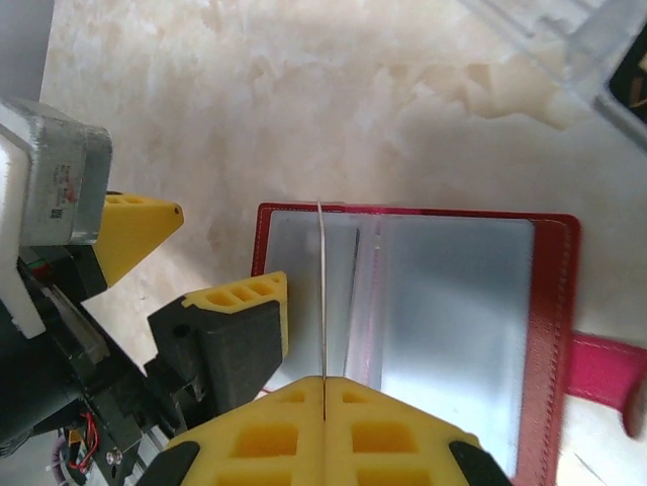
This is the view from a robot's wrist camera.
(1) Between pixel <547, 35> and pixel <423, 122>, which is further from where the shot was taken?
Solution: pixel <423, 122>
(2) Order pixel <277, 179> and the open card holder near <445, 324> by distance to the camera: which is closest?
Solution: the open card holder near <445, 324>
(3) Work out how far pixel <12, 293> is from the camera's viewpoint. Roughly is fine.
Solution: about 13 cm
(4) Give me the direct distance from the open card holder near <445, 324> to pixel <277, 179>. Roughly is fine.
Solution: about 12 cm
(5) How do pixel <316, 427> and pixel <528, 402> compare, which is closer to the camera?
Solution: pixel <316, 427>
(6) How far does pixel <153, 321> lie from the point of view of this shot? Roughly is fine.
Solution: about 14 cm
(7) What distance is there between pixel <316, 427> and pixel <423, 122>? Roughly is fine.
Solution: about 14 cm
